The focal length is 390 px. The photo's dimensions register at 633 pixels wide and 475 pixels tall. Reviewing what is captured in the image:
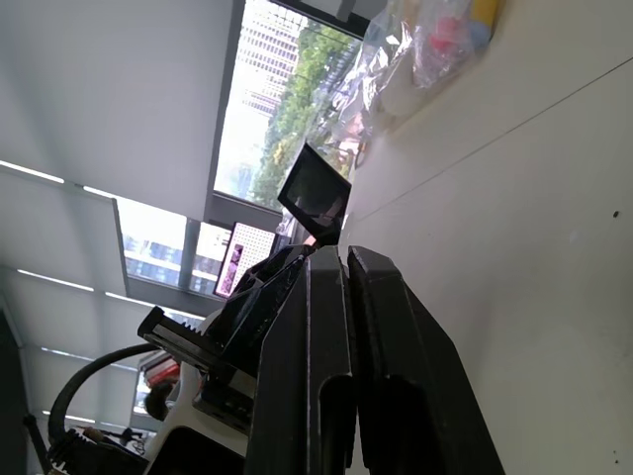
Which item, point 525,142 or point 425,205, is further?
point 425,205

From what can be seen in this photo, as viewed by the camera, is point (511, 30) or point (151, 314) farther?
point (511, 30)

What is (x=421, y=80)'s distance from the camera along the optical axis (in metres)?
0.431

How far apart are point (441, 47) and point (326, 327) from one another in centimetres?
41.2

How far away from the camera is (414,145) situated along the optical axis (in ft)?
1.653

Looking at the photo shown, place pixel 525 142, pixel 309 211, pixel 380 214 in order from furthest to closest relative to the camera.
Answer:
pixel 309 211 > pixel 380 214 > pixel 525 142

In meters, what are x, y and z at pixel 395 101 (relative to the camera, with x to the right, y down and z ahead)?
(0.105, -0.172, 0.489)

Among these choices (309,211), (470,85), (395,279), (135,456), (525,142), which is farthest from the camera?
(309,211)

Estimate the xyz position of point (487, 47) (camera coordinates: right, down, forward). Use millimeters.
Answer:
(178, -194, 391)

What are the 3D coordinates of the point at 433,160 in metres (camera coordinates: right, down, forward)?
(0.137, -0.087, 0.437)

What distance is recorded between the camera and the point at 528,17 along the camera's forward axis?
0.335m

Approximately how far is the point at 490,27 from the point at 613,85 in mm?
197

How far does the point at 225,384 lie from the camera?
0.143 m

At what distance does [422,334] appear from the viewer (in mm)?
65

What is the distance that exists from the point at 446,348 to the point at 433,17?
0.422 meters

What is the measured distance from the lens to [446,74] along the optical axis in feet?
1.375

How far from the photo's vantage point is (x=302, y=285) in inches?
3.00

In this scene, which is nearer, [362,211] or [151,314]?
[151,314]

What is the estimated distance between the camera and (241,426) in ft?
0.480

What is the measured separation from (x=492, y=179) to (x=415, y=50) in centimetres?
18.6

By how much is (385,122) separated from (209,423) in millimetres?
504

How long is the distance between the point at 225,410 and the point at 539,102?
296mm

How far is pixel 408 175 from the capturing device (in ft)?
1.629
